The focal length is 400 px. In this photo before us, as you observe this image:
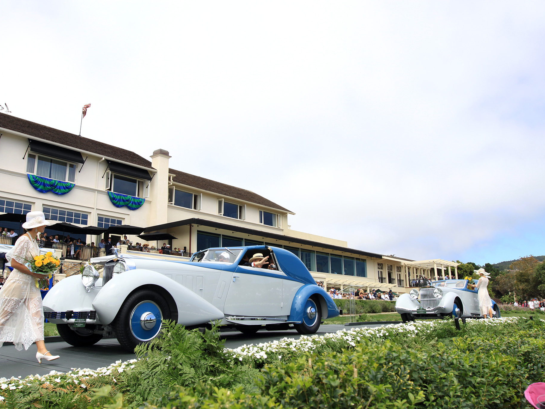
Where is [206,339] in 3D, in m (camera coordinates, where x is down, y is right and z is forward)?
(1.09, -0.53, 3.19)

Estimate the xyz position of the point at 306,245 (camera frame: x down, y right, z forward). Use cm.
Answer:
(377, 313, 3667)

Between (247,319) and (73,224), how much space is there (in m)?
16.9

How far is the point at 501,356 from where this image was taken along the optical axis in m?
3.16

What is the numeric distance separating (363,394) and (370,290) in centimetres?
4254

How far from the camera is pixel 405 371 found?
8.07 ft

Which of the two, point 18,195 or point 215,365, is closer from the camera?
point 215,365

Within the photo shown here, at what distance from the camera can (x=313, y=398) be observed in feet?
6.43

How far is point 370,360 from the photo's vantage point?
237cm

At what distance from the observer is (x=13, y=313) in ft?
16.6

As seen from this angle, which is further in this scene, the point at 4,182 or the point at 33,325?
the point at 4,182

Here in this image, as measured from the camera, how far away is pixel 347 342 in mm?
4846

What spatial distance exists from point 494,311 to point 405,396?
14450 mm

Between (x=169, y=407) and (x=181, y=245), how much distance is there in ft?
91.1

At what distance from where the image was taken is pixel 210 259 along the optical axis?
8160 mm

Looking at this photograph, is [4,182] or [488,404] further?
[4,182]

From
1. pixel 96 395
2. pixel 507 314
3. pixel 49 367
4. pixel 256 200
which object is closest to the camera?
pixel 96 395

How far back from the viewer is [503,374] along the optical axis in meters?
2.97

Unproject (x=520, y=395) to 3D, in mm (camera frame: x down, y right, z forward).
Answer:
(1420, 1849, 3028)

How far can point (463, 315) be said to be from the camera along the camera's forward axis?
13.4m

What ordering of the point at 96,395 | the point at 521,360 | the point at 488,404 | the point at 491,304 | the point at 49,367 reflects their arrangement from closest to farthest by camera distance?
1. the point at 96,395
2. the point at 488,404
3. the point at 521,360
4. the point at 49,367
5. the point at 491,304

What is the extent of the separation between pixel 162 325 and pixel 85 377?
244 centimetres

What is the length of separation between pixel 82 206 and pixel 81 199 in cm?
49
